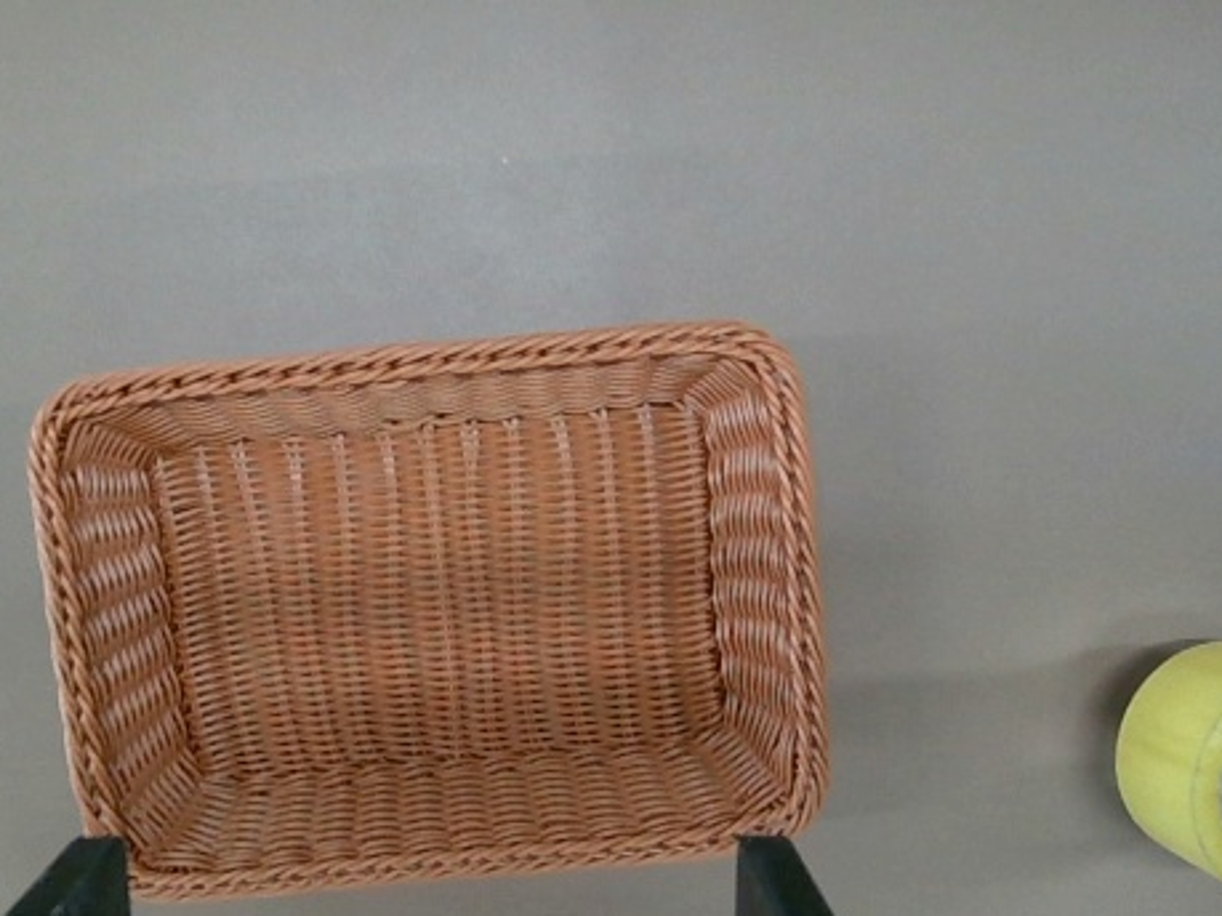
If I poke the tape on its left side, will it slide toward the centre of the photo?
No.
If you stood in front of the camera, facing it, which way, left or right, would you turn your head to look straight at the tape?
Left.
